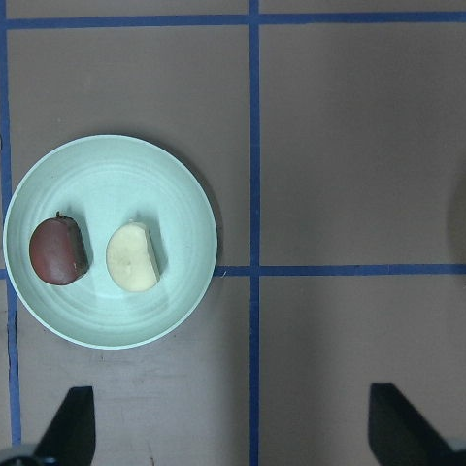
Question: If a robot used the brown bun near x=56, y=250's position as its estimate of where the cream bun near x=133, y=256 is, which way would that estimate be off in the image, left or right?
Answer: left

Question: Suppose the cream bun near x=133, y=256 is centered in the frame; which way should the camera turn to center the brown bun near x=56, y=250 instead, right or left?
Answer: left

